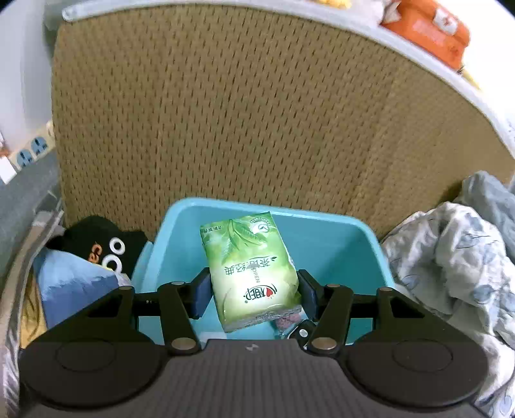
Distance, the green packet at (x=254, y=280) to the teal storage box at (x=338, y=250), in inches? It comes to 9.2in.
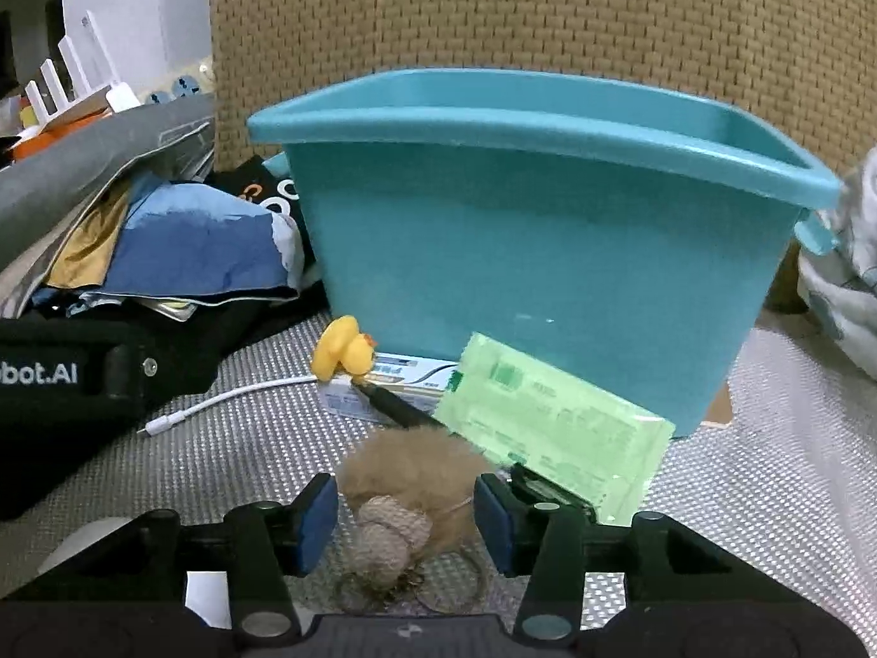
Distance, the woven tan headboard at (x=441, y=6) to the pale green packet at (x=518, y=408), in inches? It comes to 14.2in.
